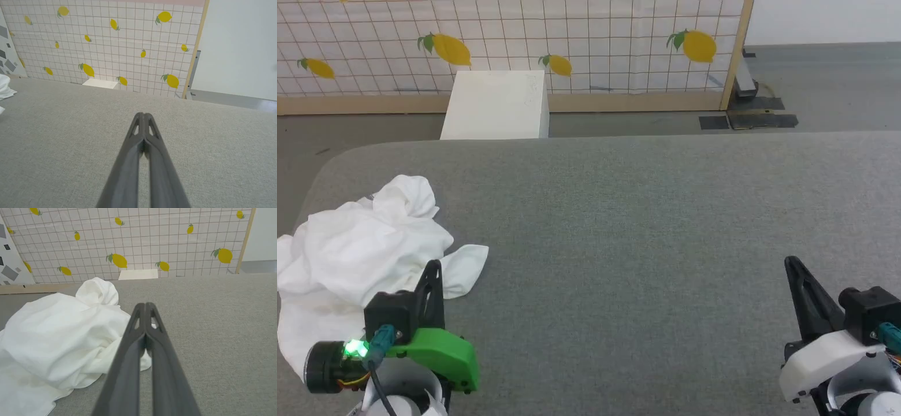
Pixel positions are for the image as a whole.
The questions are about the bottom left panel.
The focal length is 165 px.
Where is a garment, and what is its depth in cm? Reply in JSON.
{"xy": [59, 342], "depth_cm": 18.0}
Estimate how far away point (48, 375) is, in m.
0.17
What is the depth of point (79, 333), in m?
0.19
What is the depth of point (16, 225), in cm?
85.8
